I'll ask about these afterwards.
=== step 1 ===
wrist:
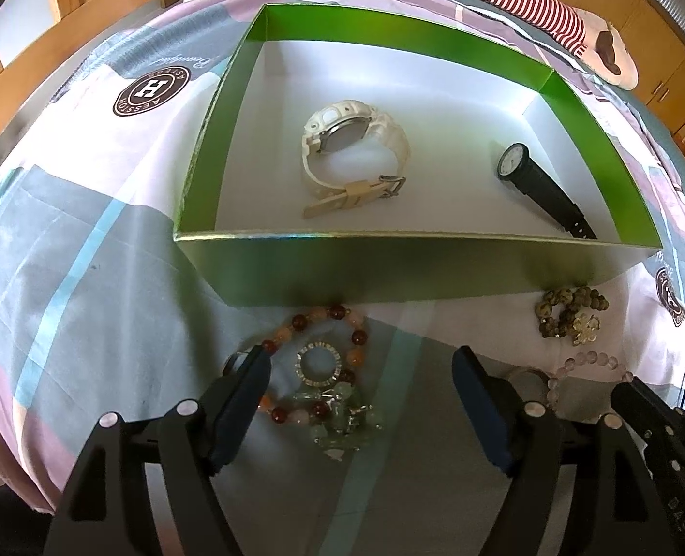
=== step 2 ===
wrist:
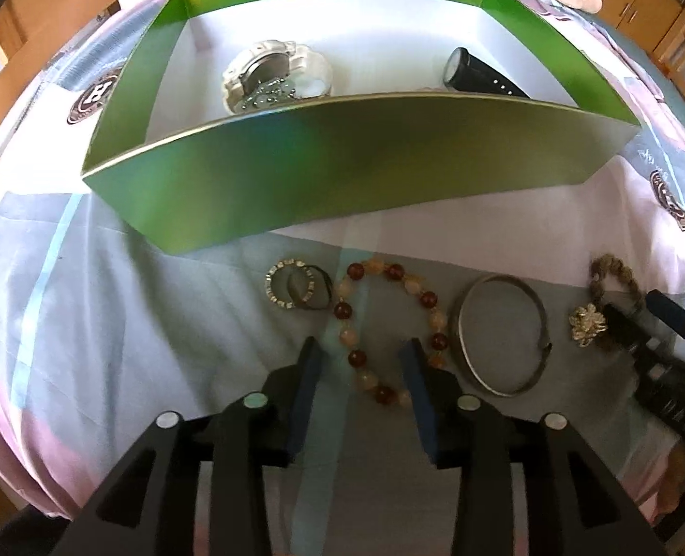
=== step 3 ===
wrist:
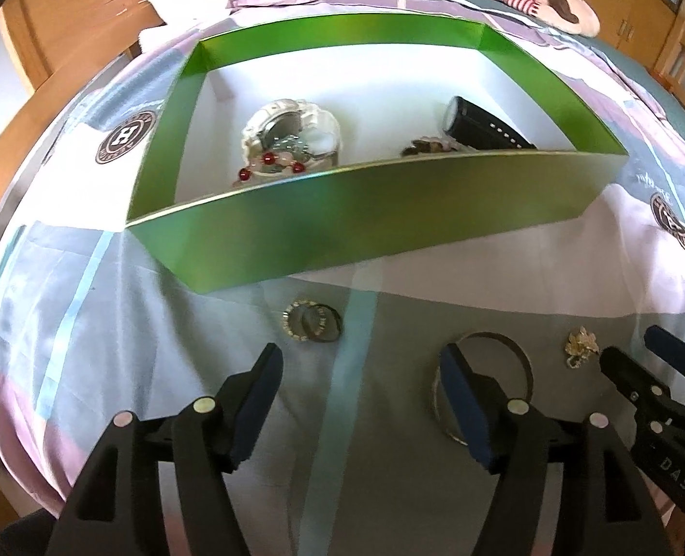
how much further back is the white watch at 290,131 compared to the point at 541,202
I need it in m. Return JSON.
{"estimate_m": 0.039}
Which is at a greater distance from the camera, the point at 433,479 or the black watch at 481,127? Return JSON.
{"estimate": "black watch at 481,127"}
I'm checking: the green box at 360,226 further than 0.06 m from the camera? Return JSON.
{"estimate": true}
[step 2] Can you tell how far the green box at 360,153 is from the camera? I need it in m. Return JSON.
{"estimate_m": 0.095}
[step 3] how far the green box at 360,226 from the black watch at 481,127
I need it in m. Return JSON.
{"estimate_m": 0.133}
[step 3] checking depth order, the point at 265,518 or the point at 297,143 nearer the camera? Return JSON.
{"estimate": "point at 265,518"}
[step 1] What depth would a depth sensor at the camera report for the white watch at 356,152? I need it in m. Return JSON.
{"estimate_m": 0.186}
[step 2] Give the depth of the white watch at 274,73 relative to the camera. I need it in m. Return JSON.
{"estimate_m": 0.143}
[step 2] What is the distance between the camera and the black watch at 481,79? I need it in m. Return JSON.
{"estimate_m": 0.148}
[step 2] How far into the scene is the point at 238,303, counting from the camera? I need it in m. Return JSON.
{"estimate_m": 0.126}
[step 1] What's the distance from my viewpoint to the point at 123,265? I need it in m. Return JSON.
{"estimate_m": 0.138}
